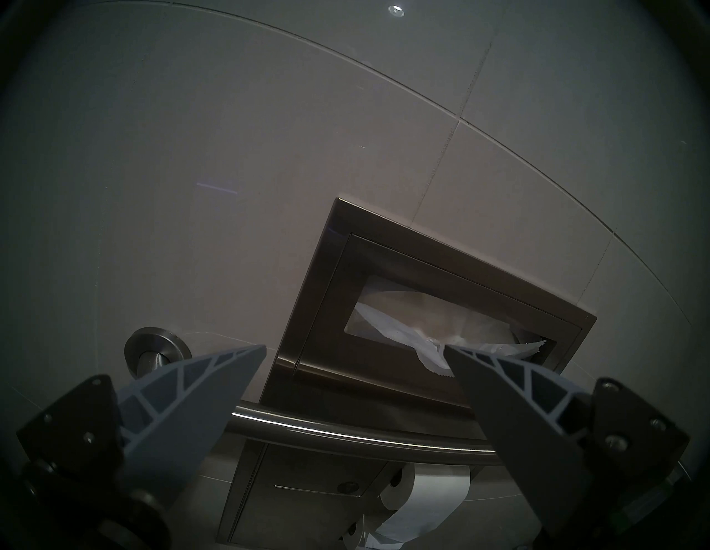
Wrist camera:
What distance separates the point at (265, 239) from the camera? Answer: 266 millimeters.
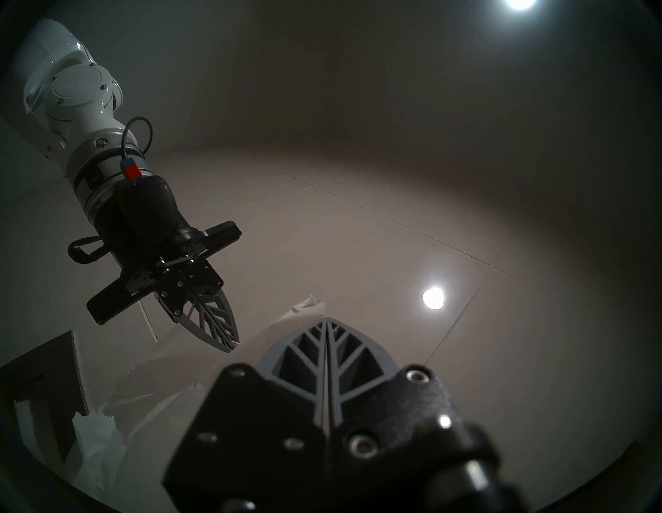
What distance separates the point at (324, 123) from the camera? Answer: 1620 millimeters.
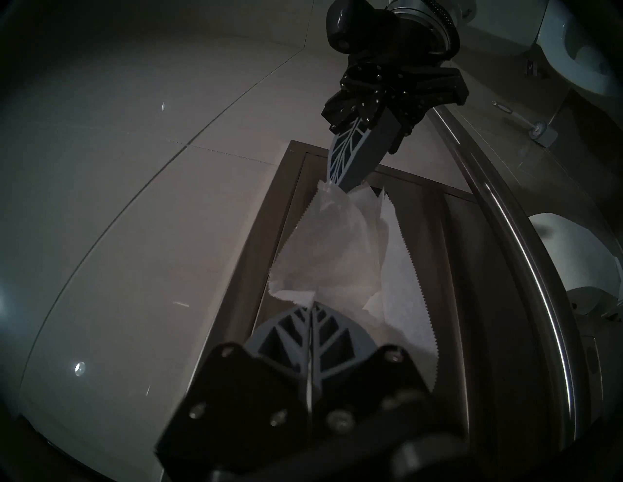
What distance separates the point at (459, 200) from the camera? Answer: 317 millimeters.
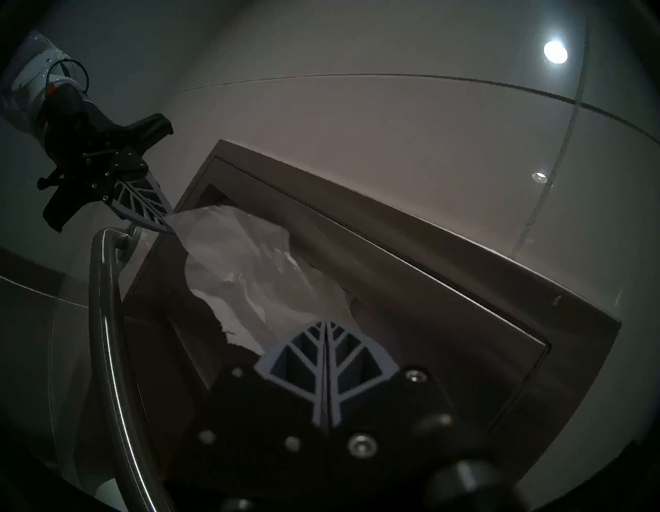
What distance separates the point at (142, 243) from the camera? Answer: 406 millimeters.
